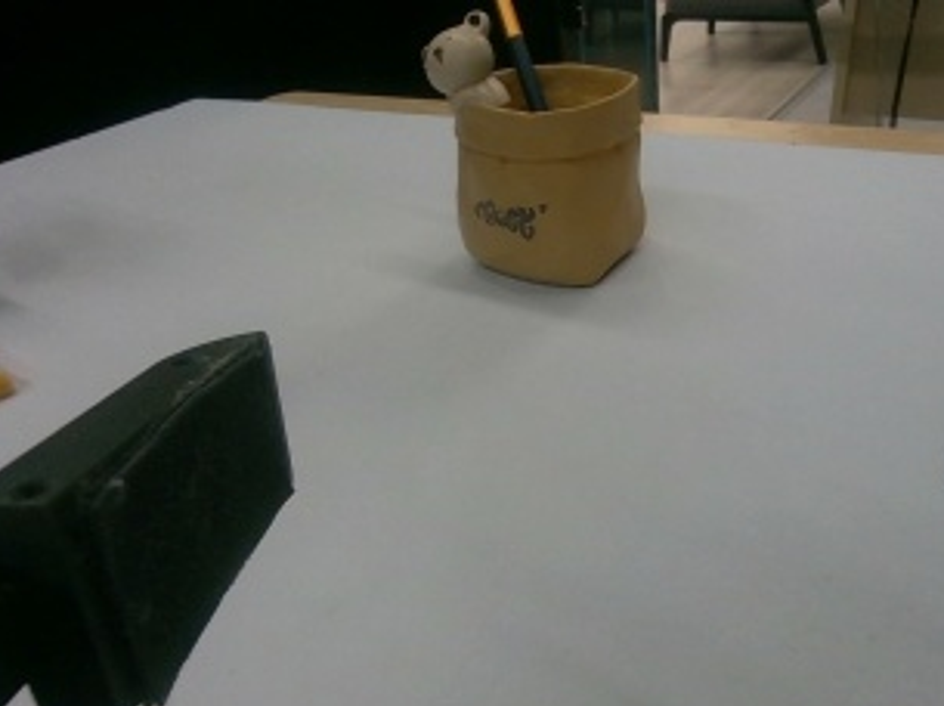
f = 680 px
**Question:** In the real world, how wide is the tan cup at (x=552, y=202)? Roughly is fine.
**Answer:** 3in.

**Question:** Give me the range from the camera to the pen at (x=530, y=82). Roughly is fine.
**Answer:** 12in.

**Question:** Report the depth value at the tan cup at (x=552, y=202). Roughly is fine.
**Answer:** 11in.

